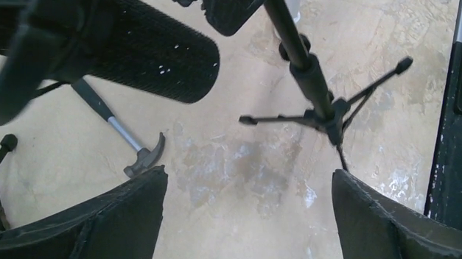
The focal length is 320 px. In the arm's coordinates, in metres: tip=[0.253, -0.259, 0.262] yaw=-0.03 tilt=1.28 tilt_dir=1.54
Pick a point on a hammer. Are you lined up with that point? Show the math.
Hammer: pixel (147, 157)
Where the gripper would land, going straight down: (255, 233)
Gap right in the picture ≈ -0.132 m
Gap up in the picture ≈ 0.086 m
Picture right, in the arm's axes = (cos(yaw), sin(yaw)) = (cos(-0.03), sin(-0.03)) = (1.000, -0.030)
Picture up, in the arm's axes = (-sin(yaw), cos(yaw)) = (0.030, 1.000)
Move = gap right × picture right + gap up × picture up = -0.132 × (1.000, -0.030) + 0.086 × (0.030, 1.000) = (-0.129, 0.090) m
Target = tip + move = (0.253, -0.259) + (-0.129, 0.090) = (0.124, -0.169) m
Length of the move = √((-0.129)² + 0.090²) = 0.157 m
Lined up (within 0.02 m)? 0.157 ≥ 0.02, so no
